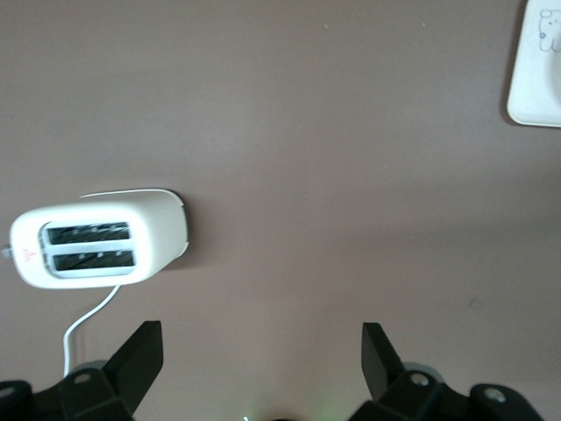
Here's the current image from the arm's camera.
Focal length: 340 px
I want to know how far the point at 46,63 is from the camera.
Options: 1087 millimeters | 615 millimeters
615 millimeters
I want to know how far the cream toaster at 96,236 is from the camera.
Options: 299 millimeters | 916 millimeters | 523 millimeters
523 millimeters
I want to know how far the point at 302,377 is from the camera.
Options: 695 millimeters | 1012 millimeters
695 millimeters
